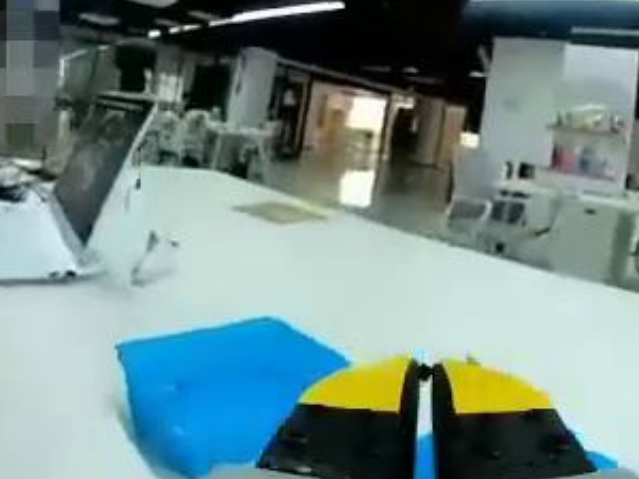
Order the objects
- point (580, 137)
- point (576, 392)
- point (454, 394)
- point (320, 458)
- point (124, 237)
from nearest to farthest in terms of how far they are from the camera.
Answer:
point (320, 458) < point (454, 394) < point (576, 392) < point (124, 237) < point (580, 137)

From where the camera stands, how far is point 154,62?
4.786m

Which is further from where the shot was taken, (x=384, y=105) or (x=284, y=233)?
(x=384, y=105)

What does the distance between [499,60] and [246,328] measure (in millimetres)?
4851

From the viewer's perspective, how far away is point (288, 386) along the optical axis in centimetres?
40.2

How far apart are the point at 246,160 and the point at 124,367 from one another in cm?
475.7

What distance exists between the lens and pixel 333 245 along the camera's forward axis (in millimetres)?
928

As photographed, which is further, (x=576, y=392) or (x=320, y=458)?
(x=576, y=392)

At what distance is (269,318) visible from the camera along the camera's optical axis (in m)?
0.426

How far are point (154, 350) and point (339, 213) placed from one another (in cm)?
93.1

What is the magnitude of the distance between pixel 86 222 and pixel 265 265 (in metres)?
0.304

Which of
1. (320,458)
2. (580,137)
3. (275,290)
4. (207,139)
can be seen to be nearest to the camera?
(320,458)

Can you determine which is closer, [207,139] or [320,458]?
[320,458]

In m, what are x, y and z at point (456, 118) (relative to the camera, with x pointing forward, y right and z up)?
(4.378, 1.411, 1.248)

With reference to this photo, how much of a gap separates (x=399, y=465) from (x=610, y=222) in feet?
9.984

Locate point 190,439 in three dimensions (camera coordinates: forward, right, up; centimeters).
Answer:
(25.8, -8.6, -12.8)

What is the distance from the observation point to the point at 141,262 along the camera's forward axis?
58.9 cm

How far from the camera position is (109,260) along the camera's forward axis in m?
0.638

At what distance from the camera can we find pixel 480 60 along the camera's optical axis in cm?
426.1

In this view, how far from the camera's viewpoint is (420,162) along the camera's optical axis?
4.596 metres

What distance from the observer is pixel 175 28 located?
4717mm

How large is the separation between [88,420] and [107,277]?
0.992ft

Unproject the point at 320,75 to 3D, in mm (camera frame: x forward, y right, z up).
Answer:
(4621, -24, 1743)
